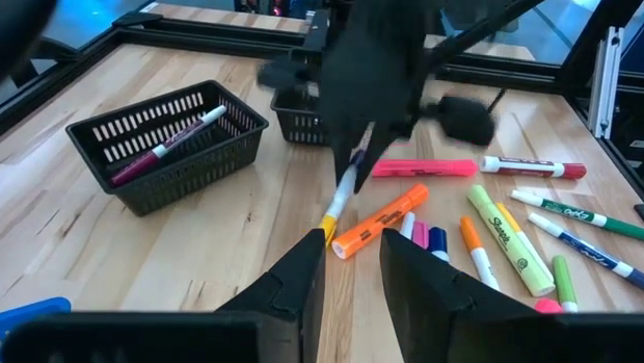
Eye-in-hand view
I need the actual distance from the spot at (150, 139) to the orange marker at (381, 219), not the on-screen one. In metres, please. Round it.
0.26 m
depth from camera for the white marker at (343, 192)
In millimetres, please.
309 mm
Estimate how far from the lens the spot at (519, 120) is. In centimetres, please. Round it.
47 cm
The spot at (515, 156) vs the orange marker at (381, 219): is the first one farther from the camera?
Yes
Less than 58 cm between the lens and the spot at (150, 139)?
Yes
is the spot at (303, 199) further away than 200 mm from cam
Yes
